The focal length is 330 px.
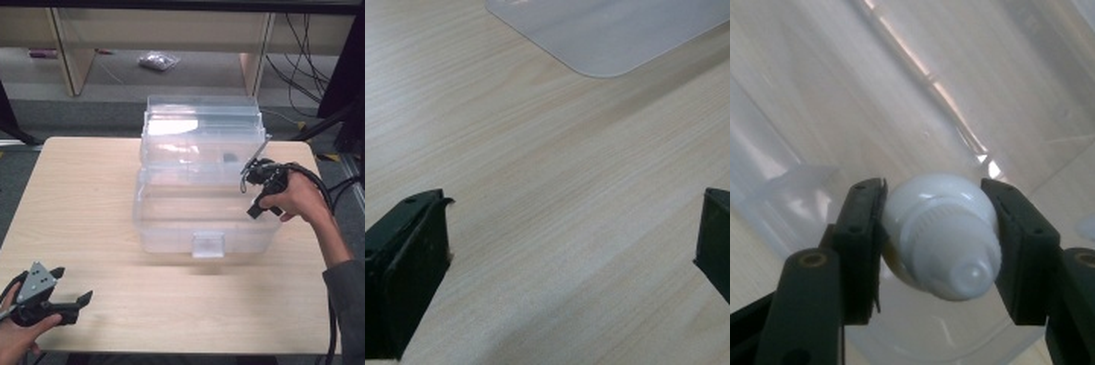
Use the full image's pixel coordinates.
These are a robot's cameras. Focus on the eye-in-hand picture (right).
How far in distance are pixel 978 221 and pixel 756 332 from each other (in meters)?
0.052

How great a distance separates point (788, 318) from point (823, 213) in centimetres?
16.3

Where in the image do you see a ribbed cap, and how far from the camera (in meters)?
(943,244), 0.071 meters

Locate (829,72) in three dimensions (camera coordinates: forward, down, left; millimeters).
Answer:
(204, -69, 52)

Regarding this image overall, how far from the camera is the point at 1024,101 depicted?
21.5 centimetres

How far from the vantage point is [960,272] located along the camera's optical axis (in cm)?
6.8

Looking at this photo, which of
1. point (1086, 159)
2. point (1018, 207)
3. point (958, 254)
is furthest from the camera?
point (1086, 159)

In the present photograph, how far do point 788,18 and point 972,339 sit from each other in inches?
9.49

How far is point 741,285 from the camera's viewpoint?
21.1 centimetres

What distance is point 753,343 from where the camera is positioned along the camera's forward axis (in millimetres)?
59

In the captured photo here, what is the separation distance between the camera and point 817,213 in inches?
8.31

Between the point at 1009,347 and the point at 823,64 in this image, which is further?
the point at 1009,347

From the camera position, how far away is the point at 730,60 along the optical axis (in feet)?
0.653

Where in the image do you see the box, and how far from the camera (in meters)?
(767, 98), 0.202 meters

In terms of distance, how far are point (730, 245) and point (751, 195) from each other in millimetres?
36

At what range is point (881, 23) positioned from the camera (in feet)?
0.667

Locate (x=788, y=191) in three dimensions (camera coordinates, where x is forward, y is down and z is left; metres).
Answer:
(0.208, 0.005, 0.080)

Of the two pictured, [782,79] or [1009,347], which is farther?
[1009,347]

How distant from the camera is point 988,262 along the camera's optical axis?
0.228 ft
